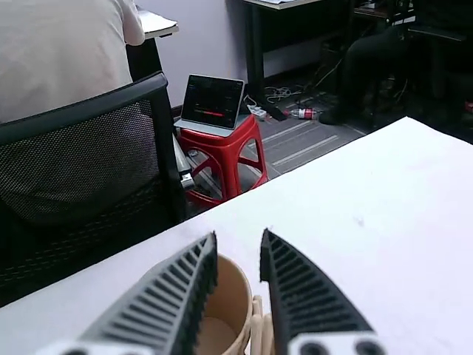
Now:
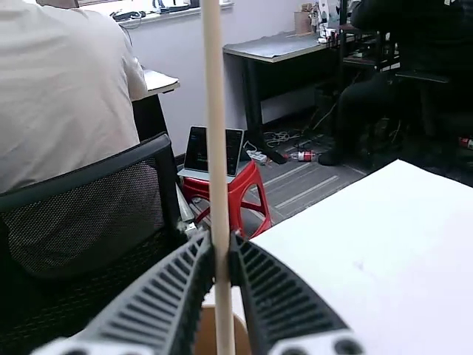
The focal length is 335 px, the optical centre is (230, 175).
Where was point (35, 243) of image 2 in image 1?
[24, 185]
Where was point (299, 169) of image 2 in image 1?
[299, 127]
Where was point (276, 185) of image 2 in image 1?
[275, 142]
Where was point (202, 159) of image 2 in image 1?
[199, 110]
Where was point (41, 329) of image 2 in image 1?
[32, 271]
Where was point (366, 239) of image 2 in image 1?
[368, 195]
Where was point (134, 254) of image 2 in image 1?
[128, 201]
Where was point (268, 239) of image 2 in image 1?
[267, 191]
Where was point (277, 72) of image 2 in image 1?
[283, 21]
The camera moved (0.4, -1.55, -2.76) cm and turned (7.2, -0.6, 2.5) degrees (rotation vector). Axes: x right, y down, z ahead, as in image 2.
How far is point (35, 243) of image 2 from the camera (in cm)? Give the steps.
In image 1: (24, 185)
Lens distortion: small
With the camera's turn undone = (24, 185) rotated by (-7.2, 0.6, -2.5) degrees = (28, 236)
Shift in x = 28 − 35 = -7 px, too small to triangulate
Depth by eye ≈ 56.7 cm
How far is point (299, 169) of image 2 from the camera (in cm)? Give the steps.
In image 1: (299, 127)
Lens distortion: small
With the camera's turn undone = (299, 127) rotated by (-7.2, 0.6, -2.5) degrees = (301, 166)
Shift in y = 166 − 169 = -3 px, too small to triangulate
Depth by eye ≈ 200.1 cm
